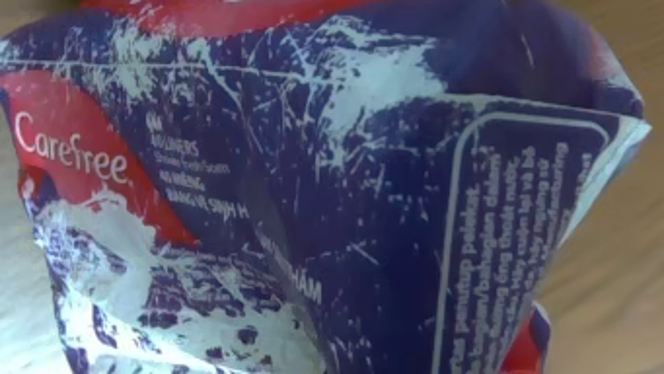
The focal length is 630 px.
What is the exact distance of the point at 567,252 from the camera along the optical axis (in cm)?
28.5

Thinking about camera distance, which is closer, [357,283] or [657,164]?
[357,283]

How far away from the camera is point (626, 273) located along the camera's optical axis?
30.4cm

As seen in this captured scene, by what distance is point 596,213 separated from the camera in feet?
0.940

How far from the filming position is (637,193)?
0.965ft

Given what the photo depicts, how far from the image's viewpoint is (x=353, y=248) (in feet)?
0.211

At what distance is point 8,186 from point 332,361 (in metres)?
0.159

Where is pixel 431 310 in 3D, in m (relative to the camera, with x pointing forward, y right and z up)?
(0.062, 0.010, -0.012)

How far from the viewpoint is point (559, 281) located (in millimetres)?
287

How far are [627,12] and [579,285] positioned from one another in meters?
0.127

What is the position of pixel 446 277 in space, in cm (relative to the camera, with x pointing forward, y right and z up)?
(6.2, 1.1, -0.9)

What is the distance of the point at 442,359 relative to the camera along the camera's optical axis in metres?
0.063

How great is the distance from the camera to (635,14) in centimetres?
26.9
